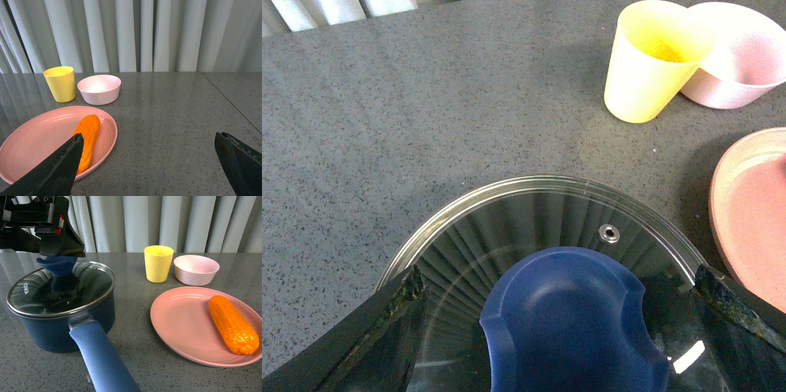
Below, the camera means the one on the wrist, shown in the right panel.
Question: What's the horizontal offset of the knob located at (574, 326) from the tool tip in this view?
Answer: 0.7 centimetres to the right.

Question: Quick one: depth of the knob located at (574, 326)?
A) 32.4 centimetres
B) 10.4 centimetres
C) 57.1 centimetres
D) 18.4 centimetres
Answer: B) 10.4 centimetres

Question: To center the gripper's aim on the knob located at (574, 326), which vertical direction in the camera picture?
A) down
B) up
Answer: A) down

